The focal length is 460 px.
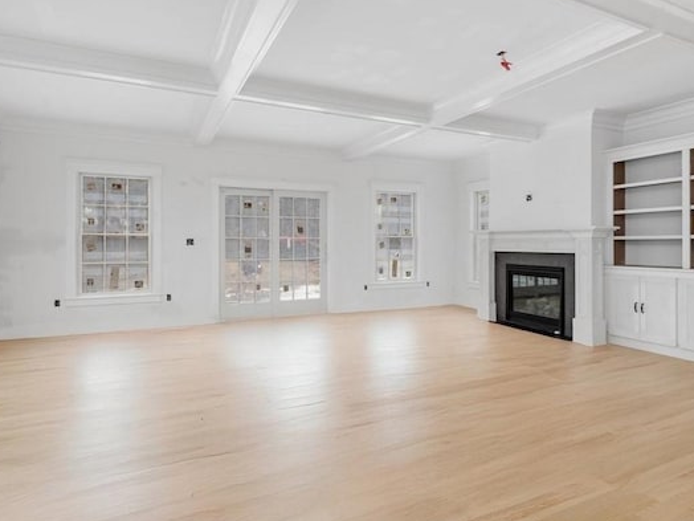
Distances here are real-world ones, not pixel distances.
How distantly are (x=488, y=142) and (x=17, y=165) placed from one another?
6290 mm

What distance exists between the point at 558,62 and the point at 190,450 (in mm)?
3853

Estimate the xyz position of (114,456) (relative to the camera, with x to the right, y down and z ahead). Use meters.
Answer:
(-1.27, 1.07, 2.60)

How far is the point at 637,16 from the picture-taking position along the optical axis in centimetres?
270

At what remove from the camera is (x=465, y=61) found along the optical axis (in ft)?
12.9

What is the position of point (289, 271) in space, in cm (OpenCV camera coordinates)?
(-92, 17, 749)

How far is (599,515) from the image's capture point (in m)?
1.97

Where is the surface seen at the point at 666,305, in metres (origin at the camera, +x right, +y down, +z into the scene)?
(3.34, 0.47, 4.74)

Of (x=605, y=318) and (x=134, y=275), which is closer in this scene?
(x=605, y=318)

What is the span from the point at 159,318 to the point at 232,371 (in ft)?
9.18

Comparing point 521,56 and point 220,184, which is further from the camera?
point 220,184

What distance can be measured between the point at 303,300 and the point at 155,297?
2226 mm

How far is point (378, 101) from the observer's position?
4.96 metres

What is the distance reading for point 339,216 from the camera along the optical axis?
7.70m

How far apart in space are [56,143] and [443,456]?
6.05 metres

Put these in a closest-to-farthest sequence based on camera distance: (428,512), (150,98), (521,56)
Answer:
(428,512)
(521,56)
(150,98)

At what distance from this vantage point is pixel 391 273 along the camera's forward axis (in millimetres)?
8246

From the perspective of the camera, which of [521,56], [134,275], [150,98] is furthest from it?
[134,275]

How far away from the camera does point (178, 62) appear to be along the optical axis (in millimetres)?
4036

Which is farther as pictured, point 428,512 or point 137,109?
point 137,109

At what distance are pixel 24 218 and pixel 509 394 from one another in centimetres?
596

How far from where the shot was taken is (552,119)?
5635mm

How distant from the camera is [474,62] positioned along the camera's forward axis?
3.95 m
